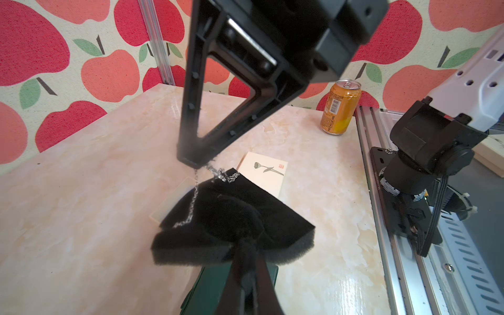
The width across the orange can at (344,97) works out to 64 mm.
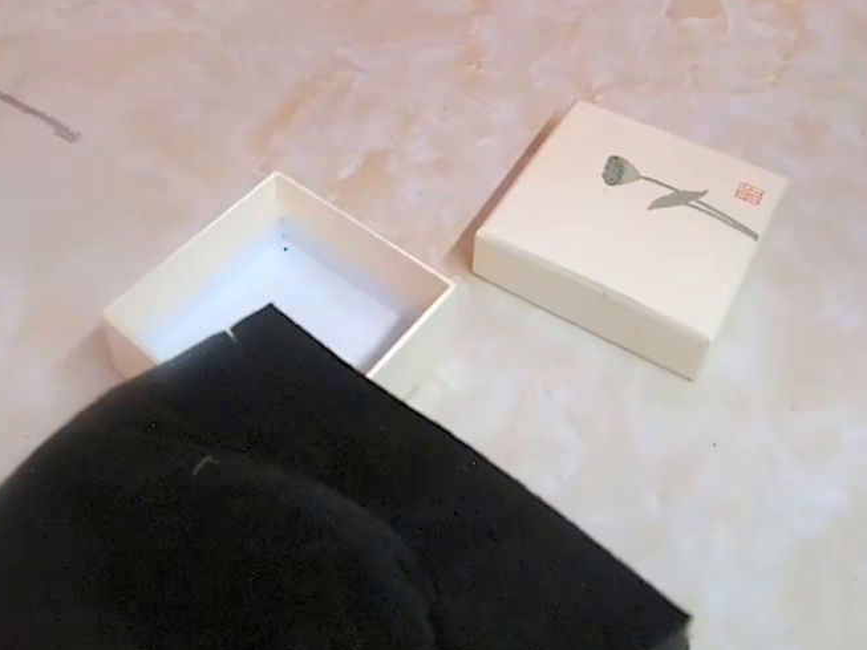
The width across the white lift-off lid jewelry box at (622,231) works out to 87 mm.
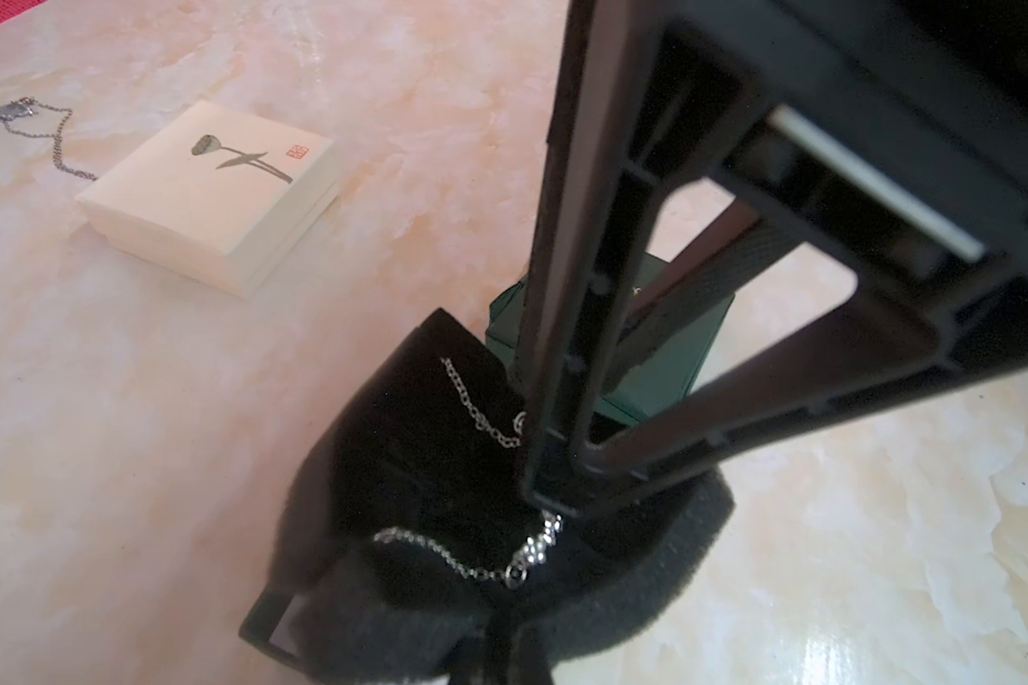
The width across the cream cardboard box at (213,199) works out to 91 mm.
